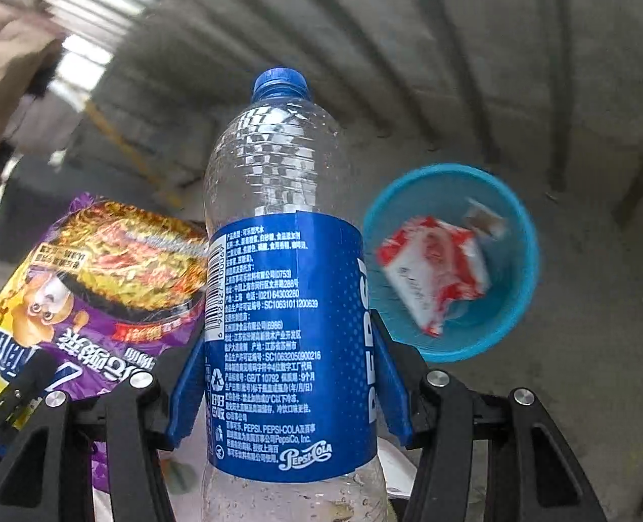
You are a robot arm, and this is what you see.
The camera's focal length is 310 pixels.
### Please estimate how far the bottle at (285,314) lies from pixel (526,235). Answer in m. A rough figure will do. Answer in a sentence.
Measured in 3D, the distance from the bottle at (285,314) to pixel (526,235) is 0.33 meters.

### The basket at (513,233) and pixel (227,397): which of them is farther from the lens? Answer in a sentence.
Of the basket at (513,233) and pixel (227,397), the one with the larger depth is the basket at (513,233).

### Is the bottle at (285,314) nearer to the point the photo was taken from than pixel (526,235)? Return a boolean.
true

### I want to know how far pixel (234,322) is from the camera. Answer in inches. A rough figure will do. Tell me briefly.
Pixel (234,322) sits 3 inches from the camera.

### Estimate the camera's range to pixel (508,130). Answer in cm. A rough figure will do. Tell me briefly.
The z-distance from the camera to pixel (508,130) is 52 centimeters.

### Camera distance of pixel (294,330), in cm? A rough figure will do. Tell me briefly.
Pixel (294,330) lies at roughly 8 centimeters from the camera.

